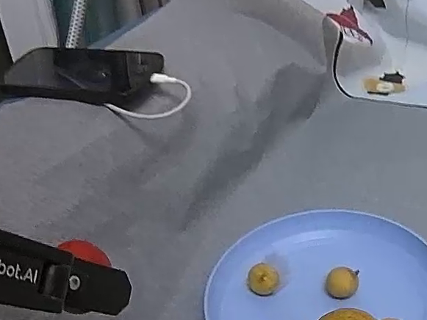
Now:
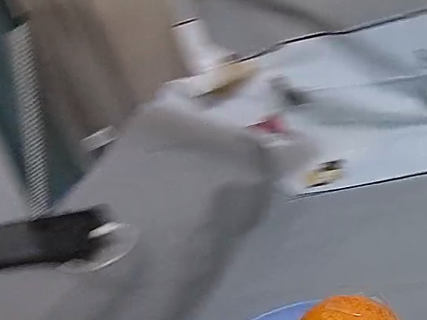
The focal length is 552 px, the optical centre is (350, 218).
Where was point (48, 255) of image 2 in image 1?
[86, 92]
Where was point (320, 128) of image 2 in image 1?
[392, 36]
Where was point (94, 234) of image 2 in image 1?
[147, 81]
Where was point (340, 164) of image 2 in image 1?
[405, 79]
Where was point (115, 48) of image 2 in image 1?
out of view
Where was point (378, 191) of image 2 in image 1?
out of view
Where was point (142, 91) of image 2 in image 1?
out of view
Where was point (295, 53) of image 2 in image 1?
out of view
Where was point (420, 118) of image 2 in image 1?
out of view
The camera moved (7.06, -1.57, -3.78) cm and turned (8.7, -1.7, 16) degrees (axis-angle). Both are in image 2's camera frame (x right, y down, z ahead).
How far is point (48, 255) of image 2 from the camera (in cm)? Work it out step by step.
Match in image 1: (86, 92)
Lens distortion: too large to triangulate
Estimated depth ≈ 47.7 cm
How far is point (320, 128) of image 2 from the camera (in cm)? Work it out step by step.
Match in image 1: (392, 36)
Lens distortion: too large to triangulate
Estimated depth ≈ 85.5 cm
